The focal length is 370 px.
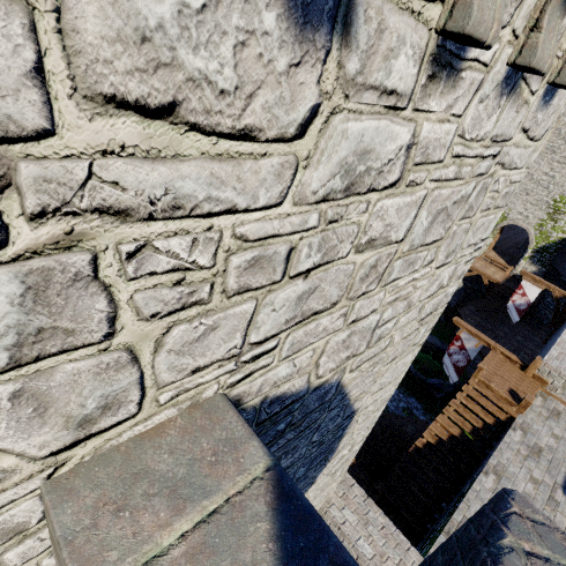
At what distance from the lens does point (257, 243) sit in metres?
1.69

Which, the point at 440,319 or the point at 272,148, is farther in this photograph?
the point at 440,319

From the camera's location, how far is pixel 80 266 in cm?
118

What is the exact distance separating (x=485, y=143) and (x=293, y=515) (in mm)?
2847

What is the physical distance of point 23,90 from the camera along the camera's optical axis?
2.72ft

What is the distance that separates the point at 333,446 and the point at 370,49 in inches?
202

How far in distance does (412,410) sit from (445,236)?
24304 mm

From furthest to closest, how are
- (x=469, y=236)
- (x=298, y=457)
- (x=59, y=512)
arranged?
(x=298, y=457), (x=469, y=236), (x=59, y=512)

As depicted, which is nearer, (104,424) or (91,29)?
(91,29)

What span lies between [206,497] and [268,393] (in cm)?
103

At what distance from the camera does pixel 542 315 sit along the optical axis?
3104 centimetres

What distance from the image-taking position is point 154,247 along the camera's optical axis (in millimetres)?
1325

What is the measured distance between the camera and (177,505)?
1.72m

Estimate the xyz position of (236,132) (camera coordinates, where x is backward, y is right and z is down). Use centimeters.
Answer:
(-127, -16, -53)

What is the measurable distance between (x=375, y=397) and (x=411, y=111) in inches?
175

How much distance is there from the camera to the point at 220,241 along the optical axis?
5.01 feet

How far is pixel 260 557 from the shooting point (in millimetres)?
1637

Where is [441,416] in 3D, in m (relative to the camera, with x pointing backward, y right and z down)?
(-13.34, 5.64, 4.71)

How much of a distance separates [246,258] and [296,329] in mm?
908

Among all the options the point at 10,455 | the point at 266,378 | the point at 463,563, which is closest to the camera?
the point at 463,563

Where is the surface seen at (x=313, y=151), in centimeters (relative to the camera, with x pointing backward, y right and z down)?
(-159, 13, -57)

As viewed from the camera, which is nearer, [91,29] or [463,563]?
[91,29]

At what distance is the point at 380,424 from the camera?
18.8m
